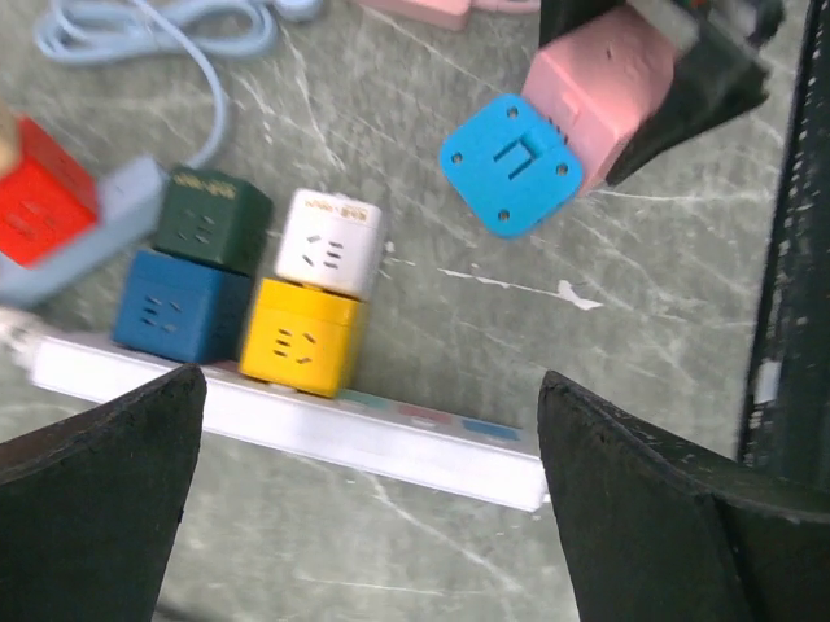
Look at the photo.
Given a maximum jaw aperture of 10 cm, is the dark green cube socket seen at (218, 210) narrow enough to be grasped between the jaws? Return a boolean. true
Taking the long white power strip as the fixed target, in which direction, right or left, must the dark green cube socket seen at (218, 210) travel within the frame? right
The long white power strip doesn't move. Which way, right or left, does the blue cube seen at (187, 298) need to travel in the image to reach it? right
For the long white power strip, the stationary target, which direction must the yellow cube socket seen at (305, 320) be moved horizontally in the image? right
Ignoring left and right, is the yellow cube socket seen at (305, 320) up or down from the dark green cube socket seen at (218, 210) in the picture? down
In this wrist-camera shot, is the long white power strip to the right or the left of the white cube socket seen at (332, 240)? right
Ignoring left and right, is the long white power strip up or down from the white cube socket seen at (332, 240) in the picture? down
